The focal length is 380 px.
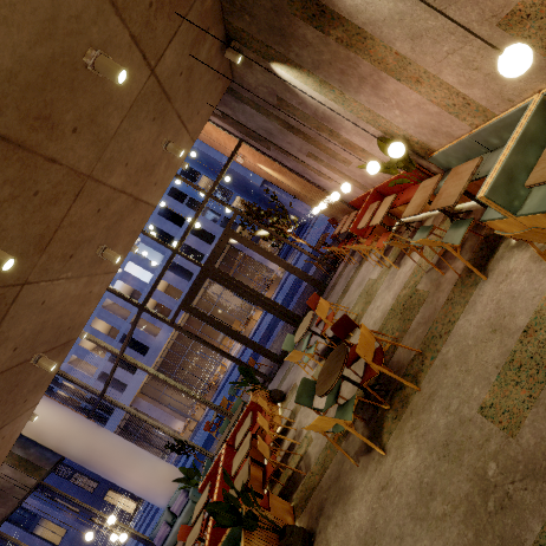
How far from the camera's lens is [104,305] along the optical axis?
36.3m

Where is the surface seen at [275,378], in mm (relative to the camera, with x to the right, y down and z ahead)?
(102, 3168, 11594)

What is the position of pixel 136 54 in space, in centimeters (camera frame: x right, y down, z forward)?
(-148, -238, 405)

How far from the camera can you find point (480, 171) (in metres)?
4.77

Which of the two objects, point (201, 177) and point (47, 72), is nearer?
point (47, 72)

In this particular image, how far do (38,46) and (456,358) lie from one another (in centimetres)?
470

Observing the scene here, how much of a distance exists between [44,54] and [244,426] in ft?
24.1

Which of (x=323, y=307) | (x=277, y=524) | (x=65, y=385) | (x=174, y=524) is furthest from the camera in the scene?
(x=65, y=385)

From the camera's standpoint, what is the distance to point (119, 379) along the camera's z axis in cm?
3582

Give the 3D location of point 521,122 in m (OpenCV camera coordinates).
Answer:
(2.44, -1.49, 3.60)

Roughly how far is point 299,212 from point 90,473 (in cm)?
3716

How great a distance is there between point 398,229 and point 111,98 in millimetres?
6159

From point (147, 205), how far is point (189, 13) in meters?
3.39

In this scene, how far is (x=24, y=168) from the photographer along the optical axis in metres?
3.48

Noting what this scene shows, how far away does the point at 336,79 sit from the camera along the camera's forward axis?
5.42 m

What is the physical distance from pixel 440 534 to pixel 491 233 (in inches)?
131

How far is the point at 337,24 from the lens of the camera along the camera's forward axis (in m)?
4.28

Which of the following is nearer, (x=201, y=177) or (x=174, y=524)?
(x=174, y=524)

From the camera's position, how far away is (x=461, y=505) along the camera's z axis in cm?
301

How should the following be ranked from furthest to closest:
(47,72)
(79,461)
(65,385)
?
(65,385), (79,461), (47,72)

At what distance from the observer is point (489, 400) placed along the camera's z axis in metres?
3.29

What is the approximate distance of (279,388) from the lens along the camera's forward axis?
34.6 ft

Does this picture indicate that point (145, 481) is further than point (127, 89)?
Yes
